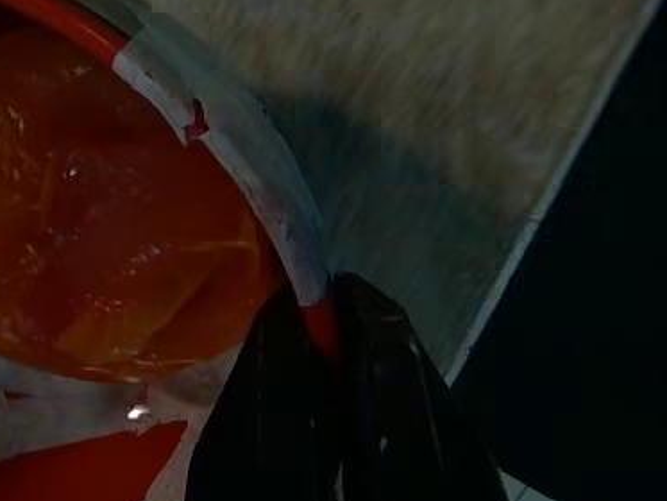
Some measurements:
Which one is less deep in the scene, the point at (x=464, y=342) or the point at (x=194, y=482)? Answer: It looks like the point at (x=194, y=482) is nearer.
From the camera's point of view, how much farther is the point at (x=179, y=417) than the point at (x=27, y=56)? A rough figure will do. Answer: That's about 4 cm.
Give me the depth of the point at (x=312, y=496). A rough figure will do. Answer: Looks like 7 cm.
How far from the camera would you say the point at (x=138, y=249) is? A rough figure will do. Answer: Roughly 11 cm.
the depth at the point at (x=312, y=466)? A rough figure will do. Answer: I'd estimate 7 cm.
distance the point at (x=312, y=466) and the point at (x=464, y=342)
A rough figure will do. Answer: 10 cm or so.
